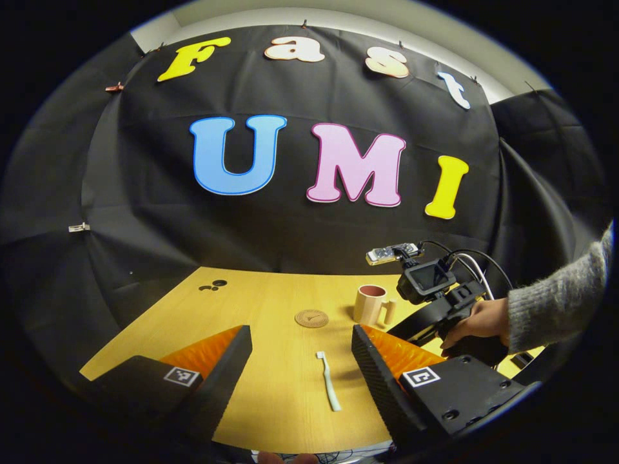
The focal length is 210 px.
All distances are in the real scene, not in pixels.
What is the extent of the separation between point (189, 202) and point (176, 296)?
1.219ft

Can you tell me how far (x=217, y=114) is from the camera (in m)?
0.551

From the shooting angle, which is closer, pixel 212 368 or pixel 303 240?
pixel 212 368

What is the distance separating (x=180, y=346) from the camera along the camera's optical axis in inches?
12.42

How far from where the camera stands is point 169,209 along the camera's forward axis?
25.15 inches

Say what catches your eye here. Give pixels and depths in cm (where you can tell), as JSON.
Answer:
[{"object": "cup", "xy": [371, 305], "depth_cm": 47.0}, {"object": "coaster", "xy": [311, 319], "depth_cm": 49.9}, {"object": "toothbrush", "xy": [329, 388], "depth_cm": 26.2}, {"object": "grey knitted sleeve", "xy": [558, 299]}]

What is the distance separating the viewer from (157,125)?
52.5 cm

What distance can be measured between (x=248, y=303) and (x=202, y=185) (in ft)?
1.535

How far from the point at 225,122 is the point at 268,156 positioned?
21.3cm

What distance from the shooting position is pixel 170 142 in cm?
55.9

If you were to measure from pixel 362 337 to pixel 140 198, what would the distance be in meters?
0.885

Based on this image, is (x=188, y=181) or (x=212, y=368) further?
(x=188, y=181)

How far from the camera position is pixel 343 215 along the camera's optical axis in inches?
28.37

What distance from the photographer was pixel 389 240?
76.1cm

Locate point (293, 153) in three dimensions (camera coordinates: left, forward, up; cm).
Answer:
(5.2, 62.4, 29.1)

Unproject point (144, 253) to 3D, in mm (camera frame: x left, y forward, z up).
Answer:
(662, 629, -94)

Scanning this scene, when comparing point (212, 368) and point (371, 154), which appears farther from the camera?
point (371, 154)

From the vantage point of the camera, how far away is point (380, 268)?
814 mm
